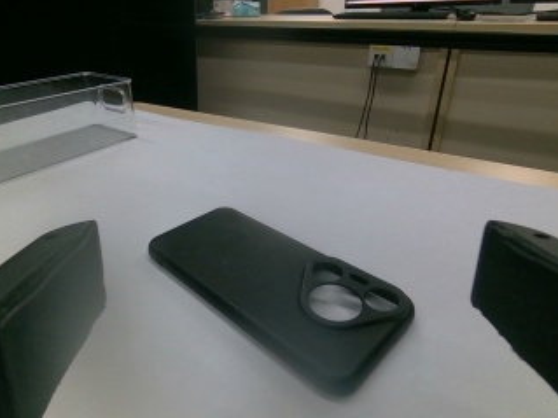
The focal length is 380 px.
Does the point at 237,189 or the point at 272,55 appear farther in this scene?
the point at 272,55

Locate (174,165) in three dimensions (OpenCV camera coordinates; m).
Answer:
(-0.114, -0.047, 0.404)

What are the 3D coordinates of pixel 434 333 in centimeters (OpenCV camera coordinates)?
(8.2, 6.6, 20.8)

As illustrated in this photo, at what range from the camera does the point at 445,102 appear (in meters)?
1.412

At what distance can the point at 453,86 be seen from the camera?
1.387 m

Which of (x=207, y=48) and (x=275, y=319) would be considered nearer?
(x=275, y=319)

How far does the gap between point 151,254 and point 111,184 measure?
142 mm

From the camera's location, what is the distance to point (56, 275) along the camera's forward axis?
0.221 feet

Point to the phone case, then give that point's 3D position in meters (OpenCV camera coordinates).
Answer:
(285, 291), at (0.004, 0.047, 0.220)

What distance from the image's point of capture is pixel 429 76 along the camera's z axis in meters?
1.389

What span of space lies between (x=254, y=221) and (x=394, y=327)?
12.7 cm

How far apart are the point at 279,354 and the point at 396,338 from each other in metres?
0.060

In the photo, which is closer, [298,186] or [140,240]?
[140,240]

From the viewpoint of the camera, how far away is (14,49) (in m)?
0.881

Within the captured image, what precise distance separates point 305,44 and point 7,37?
1.026 m

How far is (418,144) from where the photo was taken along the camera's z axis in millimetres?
1515

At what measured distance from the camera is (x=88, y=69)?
1.065 m

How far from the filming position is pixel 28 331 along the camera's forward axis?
5.9 centimetres
